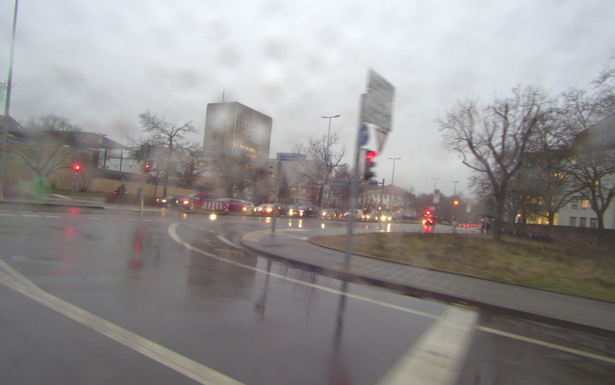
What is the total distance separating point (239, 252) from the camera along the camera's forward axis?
36.7ft

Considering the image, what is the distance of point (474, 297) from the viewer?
7785 mm

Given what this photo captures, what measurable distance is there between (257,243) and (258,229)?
4777 millimetres

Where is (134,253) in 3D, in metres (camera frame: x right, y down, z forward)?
(-4.17, 1.41, 8.47)

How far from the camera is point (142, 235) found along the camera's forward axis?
1190 centimetres

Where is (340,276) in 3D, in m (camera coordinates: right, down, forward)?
(0.83, 2.05, 9.08)

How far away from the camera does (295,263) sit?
10.0 metres

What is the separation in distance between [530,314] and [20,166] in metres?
12.4

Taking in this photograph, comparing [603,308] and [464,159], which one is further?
[464,159]

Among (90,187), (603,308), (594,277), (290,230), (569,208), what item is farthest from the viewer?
(569,208)

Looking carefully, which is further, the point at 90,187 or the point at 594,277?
the point at 90,187

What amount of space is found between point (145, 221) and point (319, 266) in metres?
9.52

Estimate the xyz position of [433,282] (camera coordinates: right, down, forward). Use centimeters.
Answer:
(311, 215, 888)

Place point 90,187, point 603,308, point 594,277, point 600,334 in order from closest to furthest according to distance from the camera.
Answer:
point 600,334, point 603,308, point 594,277, point 90,187

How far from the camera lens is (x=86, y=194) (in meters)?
41.9

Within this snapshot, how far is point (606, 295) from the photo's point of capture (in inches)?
355

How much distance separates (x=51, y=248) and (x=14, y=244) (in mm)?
2398

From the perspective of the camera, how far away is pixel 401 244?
1383cm

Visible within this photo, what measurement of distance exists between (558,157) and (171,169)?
1961 inches

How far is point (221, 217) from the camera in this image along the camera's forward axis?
30.2 meters

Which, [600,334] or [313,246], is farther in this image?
[313,246]

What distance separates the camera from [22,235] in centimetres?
913

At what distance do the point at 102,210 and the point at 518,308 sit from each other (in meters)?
22.3
